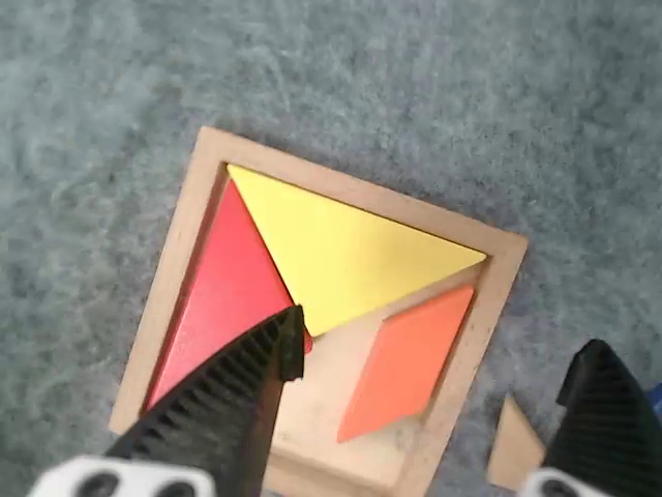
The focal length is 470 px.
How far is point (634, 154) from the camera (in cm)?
16.9
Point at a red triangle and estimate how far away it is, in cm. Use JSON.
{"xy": [218, 300], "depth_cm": 17.3}
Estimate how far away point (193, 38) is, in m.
0.173
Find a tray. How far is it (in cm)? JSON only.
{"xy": [351, 183], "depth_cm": 16.6}
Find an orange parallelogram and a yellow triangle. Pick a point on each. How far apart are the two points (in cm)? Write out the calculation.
Orange parallelogram: pixel (409, 362), depth ~ 17.2 cm
Yellow triangle: pixel (331, 254), depth ~ 16.7 cm
Offset across the image ~ 4.9 cm
Depth offset = 17.2 - 16.7 = 0.5 cm
Total distance = sqrt(offset across the image**2 + depth offset**2) = sqrt(4.9**2 + 0.5**2) = 4.9 cm
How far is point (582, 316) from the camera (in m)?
0.177
